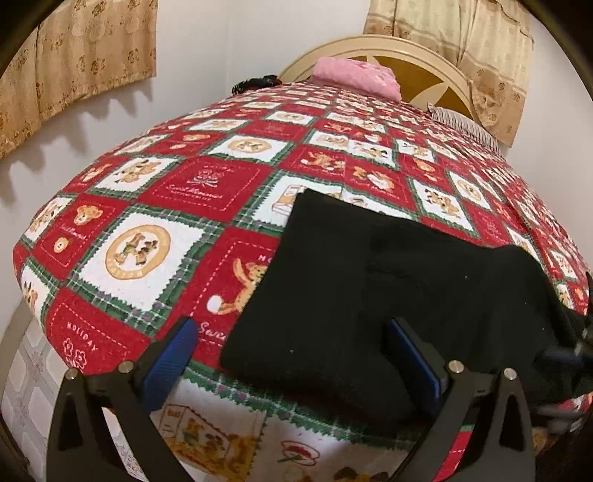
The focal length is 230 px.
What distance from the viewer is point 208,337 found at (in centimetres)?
10.1

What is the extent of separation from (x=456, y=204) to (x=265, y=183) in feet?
0.790

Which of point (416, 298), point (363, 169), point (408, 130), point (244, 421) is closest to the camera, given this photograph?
point (244, 421)

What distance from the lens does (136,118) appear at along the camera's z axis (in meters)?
0.823

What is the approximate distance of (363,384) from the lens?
8.9cm

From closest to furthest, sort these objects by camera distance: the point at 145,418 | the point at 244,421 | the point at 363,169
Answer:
1. the point at 145,418
2. the point at 244,421
3. the point at 363,169

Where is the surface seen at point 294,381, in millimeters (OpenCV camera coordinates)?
(2, 56, 89)

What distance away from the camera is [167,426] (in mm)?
66

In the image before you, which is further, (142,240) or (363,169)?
(363,169)

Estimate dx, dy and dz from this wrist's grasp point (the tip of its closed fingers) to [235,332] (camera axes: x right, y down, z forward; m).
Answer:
(-0.025, 0.002, -0.030)

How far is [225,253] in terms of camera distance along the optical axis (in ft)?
0.456

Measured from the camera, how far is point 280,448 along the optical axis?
0.069 m

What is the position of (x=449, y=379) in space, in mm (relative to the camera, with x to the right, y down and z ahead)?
(59, 46, 60)

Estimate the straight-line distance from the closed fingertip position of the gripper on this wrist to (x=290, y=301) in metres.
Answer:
0.024

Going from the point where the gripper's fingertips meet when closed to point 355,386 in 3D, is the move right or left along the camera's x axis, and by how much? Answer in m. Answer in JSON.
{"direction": "right", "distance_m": 0.030}

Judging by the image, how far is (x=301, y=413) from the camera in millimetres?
81

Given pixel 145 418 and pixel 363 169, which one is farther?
pixel 363 169

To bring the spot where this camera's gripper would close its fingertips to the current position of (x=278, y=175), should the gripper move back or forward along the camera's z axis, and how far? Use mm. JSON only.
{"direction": "forward", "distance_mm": 78}

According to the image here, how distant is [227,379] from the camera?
0.088 metres

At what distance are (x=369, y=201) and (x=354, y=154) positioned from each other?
11.9 cm

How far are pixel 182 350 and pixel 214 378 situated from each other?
1.9 centimetres

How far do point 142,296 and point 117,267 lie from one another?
3.3 centimetres

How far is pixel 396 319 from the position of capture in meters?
0.101

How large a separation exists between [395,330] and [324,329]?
0.035 metres

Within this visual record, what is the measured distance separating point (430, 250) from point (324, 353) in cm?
10.2

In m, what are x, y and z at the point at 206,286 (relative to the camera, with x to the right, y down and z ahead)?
(-0.047, 0.018, 0.121)

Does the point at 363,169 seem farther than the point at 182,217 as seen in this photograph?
Yes
